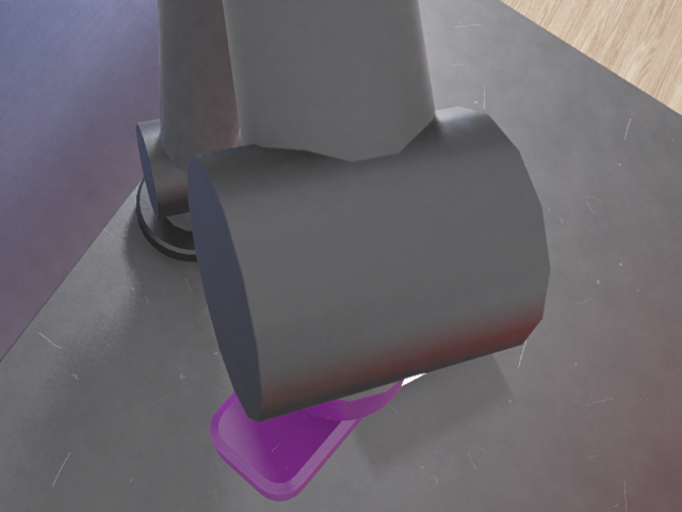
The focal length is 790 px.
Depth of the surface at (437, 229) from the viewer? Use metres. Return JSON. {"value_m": 0.262}
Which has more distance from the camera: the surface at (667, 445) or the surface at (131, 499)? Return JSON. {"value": "surface at (667, 445)"}
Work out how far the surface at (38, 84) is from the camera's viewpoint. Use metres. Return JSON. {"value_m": 0.945}
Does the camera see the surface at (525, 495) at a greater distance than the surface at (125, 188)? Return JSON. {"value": false}
